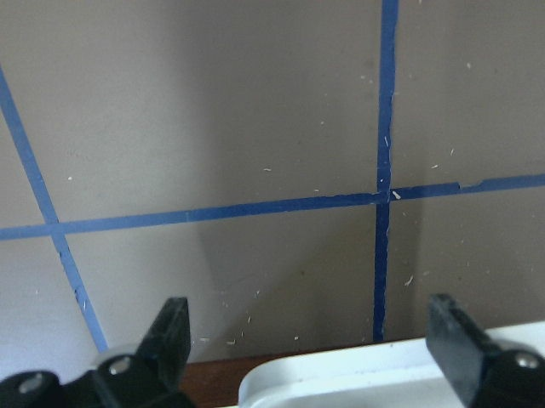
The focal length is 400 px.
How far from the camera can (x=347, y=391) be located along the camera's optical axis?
0.695 feet

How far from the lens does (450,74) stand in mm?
249

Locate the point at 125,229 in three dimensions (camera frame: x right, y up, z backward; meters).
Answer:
(-0.112, -0.020, -0.291)

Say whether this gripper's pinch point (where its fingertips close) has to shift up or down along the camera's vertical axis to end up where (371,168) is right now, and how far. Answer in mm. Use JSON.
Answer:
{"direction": "up", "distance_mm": 62}

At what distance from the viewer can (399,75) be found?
24.8 centimetres

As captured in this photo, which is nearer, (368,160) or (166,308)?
(166,308)

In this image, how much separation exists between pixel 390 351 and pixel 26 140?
0.26 metres

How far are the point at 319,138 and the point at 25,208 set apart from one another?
212 millimetres

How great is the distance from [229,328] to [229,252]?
7.7 centimetres

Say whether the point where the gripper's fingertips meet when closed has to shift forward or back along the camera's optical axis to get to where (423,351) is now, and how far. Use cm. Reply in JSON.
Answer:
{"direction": "forward", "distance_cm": 6.1}

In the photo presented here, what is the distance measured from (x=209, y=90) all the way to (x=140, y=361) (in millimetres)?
185

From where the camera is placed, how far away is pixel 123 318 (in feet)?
1.08

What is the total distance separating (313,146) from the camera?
10.52 inches

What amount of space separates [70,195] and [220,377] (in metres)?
0.20

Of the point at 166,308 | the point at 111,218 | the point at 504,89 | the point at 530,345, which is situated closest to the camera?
the point at 166,308

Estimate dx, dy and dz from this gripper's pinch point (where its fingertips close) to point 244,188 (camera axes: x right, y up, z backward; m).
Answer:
(-0.036, 0.049, -0.120)

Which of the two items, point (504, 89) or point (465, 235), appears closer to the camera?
point (504, 89)

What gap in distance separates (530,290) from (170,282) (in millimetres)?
293

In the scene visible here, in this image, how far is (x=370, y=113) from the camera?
258mm

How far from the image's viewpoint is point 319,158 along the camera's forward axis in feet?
0.89

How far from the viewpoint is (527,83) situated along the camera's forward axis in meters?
0.25

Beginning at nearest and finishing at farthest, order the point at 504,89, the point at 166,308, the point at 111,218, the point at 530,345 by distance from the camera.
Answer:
the point at 166,308 → the point at 530,345 → the point at 504,89 → the point at 111,218

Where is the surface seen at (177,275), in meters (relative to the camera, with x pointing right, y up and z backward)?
(-0.079, -0.057, -0.311)

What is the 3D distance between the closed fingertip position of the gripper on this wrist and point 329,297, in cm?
17.2

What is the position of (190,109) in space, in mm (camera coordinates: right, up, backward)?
(-57, 60, -254)

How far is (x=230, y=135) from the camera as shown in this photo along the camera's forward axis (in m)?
0.26
